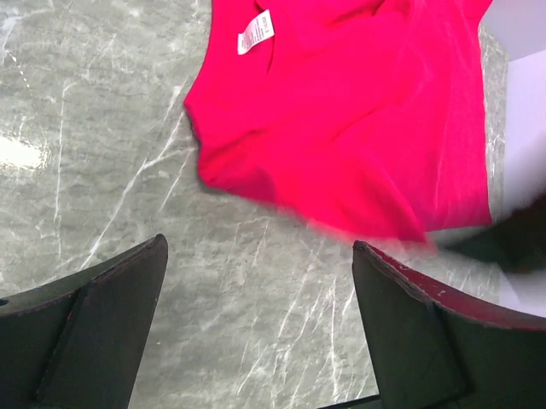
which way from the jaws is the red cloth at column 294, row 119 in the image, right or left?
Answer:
Right.
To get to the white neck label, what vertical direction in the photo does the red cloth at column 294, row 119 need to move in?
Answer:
Up.
